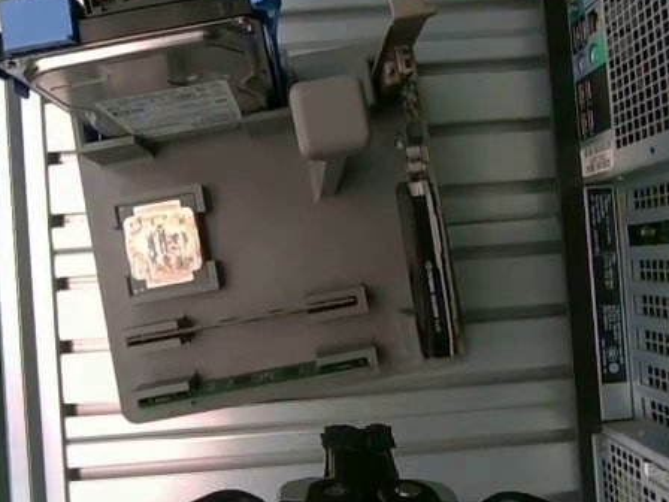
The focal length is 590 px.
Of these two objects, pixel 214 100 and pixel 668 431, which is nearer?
pixel 214 100

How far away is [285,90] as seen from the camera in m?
0.33

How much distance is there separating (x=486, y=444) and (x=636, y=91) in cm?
22.2

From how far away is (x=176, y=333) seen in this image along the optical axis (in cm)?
33.5

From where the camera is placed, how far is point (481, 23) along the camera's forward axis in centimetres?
37.9

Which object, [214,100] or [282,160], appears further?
[282,160]

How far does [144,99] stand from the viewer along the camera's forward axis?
0.895 feet

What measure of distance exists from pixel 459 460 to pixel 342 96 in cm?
24.9

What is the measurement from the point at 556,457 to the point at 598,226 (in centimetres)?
14.7

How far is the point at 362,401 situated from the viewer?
369mm

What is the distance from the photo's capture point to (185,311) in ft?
1.18

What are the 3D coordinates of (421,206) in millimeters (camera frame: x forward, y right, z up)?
(293, 43, 22)

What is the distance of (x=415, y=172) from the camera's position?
307 mm

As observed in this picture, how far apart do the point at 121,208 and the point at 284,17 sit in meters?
0.16

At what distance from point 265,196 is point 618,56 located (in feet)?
0.70

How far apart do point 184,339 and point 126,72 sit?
0.17 m

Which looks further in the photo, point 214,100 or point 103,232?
point 103,232

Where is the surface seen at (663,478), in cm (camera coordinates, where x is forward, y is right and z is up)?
(29.8, 16.6, -11.5)

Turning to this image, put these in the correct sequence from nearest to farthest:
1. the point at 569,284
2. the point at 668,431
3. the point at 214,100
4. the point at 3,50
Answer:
the point at 3,50, the point at 214,100, the point at 668,431, the point at 569,284

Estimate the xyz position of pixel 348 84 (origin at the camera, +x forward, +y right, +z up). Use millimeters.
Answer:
(230, 5, 65)

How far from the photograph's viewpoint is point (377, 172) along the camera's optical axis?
1.200 feet

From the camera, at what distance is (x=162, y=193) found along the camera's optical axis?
35.2 centimetres

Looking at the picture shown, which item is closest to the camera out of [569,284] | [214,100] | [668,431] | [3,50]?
[3,50]
